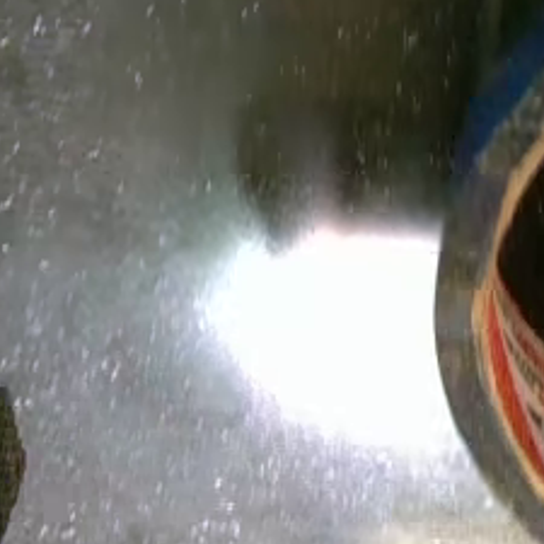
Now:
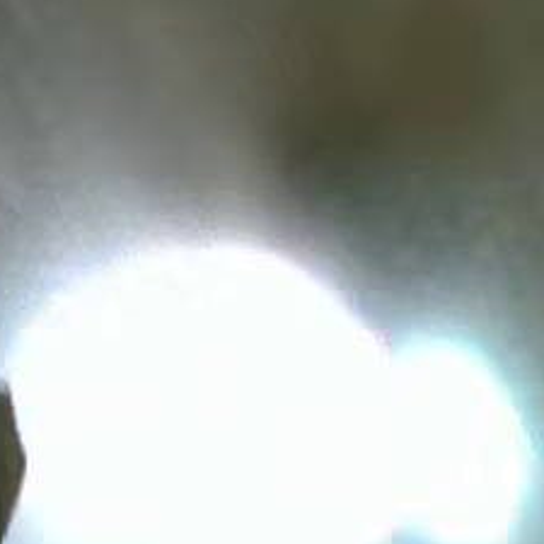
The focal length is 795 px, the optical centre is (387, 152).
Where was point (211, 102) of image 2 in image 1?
[170, 205]
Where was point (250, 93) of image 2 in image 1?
[226, 181]
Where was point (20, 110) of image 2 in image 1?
out of view
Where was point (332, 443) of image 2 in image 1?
out of view
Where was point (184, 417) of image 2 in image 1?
out of view
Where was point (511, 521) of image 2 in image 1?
out of view
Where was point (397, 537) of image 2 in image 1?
out of view
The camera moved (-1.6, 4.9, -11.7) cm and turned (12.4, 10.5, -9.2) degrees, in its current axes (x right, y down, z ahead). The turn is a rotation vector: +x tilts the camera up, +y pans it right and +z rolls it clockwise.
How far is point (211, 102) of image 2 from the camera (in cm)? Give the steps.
Same point in image 1: (170, 205)
Lens distortion: small
With the camera's turn undone = (170, 205) rotated by (-12.4, -10.5, 9.2) degrees = (-29, 341)
Disparity in x = -29 - 211 = -240 px
Pixels from centre = -29 - 387 = -416 px
Depth = (focal length * move right - pixels from centre * move ahead) / disparity = (795 * (-1.6) - (-416) * (-11.7)) / (-240) = (-1272 - 4867.2) / (-240) = -6139.2 / (-240) = 25.6 cm
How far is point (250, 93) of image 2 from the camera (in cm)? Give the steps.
Same point in image 1: (226, 181)
Lens distortion: small
With the camera's turn undone = (226, 181) rotated by (-12.4, -10.5, 9.2) degrees = (42, 323)
Disparity in y = 323 - 93 = 230 px
Pixels from centre = 323 - 152 = 171 px
Depth = (focal length * move down - pixels from centre * move ahead) / disparity = (795 * 4.9 - 171 * (-11.7)) / 230 = (3895.5 - (-2000.7)) / 230 = 5896.2 / 230 = 25.6 cm
